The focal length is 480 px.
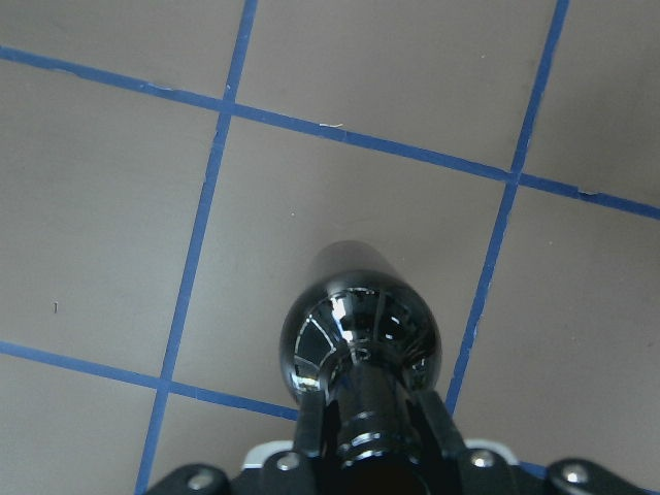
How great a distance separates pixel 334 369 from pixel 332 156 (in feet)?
0.794

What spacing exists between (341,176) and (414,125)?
0.235 feet

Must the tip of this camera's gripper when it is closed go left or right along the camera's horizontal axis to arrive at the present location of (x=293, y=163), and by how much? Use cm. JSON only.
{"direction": "left", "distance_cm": 4.5}

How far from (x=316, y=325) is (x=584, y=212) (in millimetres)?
295

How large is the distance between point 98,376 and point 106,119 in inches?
8.51

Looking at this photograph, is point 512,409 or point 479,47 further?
point 512,409

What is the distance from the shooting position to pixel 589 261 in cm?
39.7

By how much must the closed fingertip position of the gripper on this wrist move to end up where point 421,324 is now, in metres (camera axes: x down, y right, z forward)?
(-0.025, 0.026, 0.046)

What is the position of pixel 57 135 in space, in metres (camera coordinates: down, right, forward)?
(-0.091, -0.226, 0.388)

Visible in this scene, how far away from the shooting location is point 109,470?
41.4 cm

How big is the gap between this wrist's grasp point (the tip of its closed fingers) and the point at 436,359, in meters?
0.060

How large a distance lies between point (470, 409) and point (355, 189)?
8.38 inches

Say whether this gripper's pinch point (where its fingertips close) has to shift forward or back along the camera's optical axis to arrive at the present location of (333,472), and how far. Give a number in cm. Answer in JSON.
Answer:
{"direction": "back", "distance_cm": 3.9}

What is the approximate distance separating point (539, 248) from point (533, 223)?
0.021 m

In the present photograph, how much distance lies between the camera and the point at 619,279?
399 mm

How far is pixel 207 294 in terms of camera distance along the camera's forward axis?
1.311ft

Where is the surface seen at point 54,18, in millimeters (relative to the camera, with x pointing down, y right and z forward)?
(-183, -224, 379)

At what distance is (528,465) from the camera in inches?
16.24

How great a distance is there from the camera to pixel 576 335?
15.87 inches

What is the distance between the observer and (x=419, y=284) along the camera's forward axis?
15.70 inches

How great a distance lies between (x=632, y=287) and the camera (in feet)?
1.310

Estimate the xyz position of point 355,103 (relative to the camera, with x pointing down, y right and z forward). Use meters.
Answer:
(-0.116, 0.017, 0.386)

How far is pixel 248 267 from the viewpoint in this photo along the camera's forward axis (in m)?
0.398
